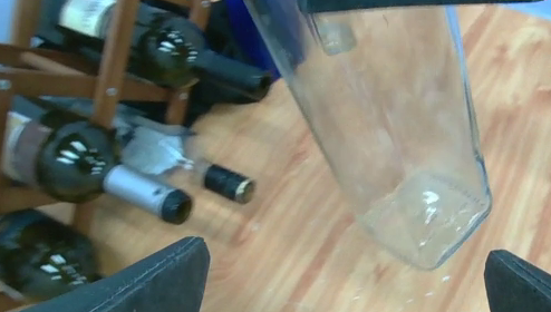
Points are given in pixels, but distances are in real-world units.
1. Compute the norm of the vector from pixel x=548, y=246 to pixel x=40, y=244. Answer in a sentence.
The segment joining pixel x=548, y=246 and pixel x=40, y=244 has a length of 50.4 centimeters.
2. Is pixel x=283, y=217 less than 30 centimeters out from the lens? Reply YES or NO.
NO
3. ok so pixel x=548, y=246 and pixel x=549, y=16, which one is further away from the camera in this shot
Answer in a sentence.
Between pixel x=548, y=246 and pixel x=549, y=16, the object deeper in the scene is pixel x=549, y=16.
